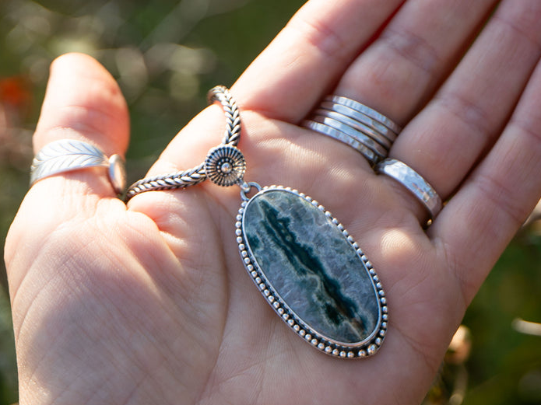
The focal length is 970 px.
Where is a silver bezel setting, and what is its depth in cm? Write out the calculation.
Position in the image: (288, 311)
Edge pixels: (240, 205), (372, 353)
Size in pixels = √((372 - 240)² + (353 - 205)²) = 198 px
Physical size ≈ 4.5 cm
Distance = focal length · physical size / size in pixels = 970 · 4.5 / 198 = 22.0 cm
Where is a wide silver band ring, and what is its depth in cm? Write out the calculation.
Position in the image: (75, 162)
Edge pixels: (34, 158), (124, 168)
Size in pixels = √((124 - 34)² + (168 - 158)²) = 91 px
Physical size ≈ 2.1 cm
Distance = focal length · physical size / size in pixels = 970 · 2.1 / 91 = 22.4 cm
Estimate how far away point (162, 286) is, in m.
0.213
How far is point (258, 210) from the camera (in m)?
0.230
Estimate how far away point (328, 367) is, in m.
0.214
